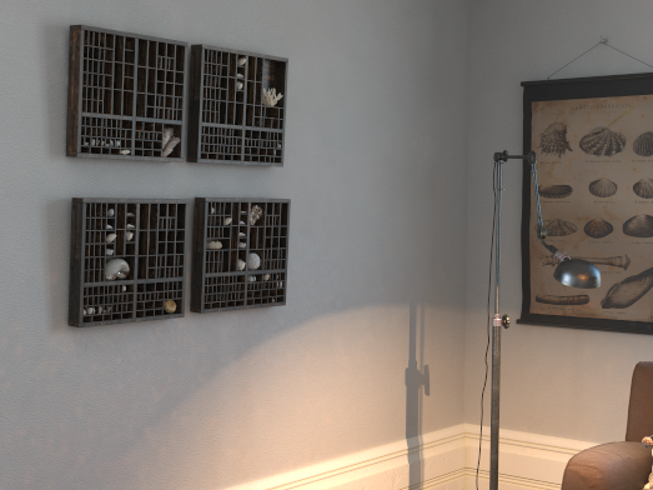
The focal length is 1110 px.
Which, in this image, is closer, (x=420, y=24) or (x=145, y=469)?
(x=145, y=469)

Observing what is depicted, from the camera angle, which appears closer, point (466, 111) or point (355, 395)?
point (355, 395)

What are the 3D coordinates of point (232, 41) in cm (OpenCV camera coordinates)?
(-35, -75, 412)

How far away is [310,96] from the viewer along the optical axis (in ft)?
14.7

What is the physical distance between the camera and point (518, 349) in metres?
5.30

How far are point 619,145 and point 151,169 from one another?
220 cm

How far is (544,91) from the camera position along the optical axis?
513cm

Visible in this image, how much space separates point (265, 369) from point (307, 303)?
1.17 feet

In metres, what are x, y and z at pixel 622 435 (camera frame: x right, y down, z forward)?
(1.33, 0.85, 4.98)

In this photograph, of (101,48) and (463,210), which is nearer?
(101,48)

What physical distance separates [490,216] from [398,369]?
91cm

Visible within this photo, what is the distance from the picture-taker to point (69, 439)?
3568 millimetres

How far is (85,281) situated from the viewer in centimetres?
354

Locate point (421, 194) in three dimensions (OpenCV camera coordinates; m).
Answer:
(0.44, -0.23, 5.14)

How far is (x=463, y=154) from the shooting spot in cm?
541

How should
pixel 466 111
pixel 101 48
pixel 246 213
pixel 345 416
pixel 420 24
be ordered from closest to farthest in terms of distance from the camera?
pixel 101 48 < pixel 246 213 < pixel 345 416 < pixel 420 24 < pixel 466 111

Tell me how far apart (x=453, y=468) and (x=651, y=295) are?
1272 millimetres

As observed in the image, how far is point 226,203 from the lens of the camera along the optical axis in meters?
4.04

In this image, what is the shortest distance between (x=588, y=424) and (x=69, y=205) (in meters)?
2.71

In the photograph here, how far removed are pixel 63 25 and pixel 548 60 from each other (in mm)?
2504

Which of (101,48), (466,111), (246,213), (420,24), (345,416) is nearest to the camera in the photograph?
(101,48)

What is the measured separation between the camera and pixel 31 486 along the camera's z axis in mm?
3455

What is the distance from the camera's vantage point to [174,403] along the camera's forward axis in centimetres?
393
